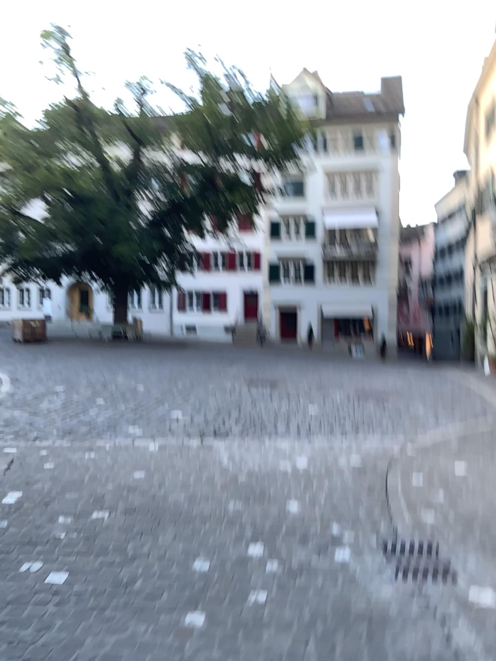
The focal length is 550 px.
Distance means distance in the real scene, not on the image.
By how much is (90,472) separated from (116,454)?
520 mm

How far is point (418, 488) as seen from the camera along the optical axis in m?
4.15

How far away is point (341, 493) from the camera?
4094 millimetres

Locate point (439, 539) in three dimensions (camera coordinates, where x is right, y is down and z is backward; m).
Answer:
(1.16, 1.31, -3.33)

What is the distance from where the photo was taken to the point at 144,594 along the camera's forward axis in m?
2.65

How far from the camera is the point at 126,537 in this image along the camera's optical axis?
3.29 meters

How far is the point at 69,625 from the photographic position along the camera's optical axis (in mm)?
2377

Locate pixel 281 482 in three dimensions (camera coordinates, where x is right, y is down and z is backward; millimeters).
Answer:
(271, 1249, -4312)

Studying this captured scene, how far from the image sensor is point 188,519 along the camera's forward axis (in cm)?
359

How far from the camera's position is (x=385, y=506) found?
386 centimetres

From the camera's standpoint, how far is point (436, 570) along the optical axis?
9.70 ft

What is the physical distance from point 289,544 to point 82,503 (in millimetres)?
1488

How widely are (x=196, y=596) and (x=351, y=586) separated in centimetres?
78

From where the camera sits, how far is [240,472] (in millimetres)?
4551

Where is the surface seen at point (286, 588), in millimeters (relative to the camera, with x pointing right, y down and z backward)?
(197, 1318, -2736)
